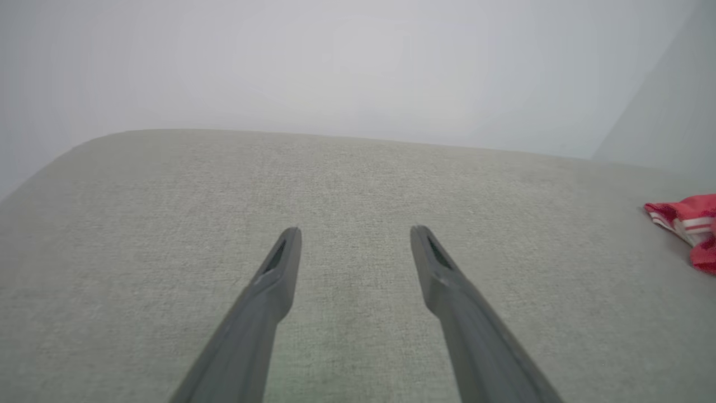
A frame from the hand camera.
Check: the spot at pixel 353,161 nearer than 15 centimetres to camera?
no
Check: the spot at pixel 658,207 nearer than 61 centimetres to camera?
yes
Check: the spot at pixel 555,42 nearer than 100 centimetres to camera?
yes
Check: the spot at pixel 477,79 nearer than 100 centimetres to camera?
yes
